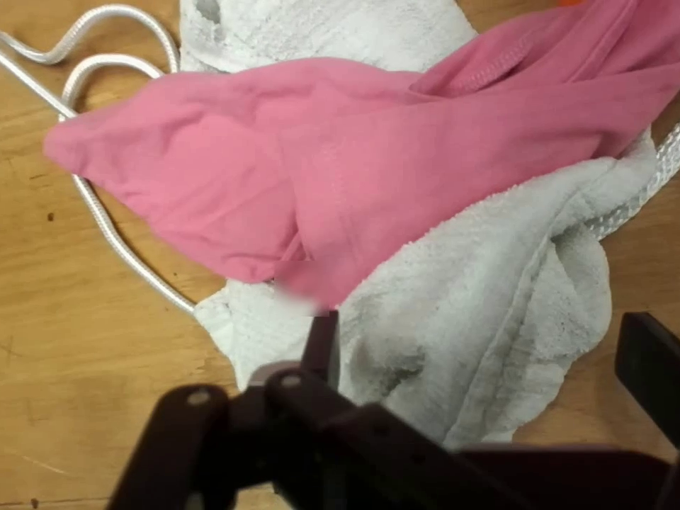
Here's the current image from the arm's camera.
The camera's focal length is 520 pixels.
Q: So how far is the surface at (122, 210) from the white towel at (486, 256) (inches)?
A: Around 8.5 in.
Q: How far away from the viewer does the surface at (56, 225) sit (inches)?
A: The depth is 12.1 in.
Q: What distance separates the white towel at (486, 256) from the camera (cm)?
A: Somewhere near 16.1 cm.
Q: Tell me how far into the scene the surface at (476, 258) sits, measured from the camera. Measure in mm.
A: The depth is 161 mm.
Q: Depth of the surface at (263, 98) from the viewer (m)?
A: Maybe 0.248 m.
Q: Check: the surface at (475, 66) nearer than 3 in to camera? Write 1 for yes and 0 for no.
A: 0
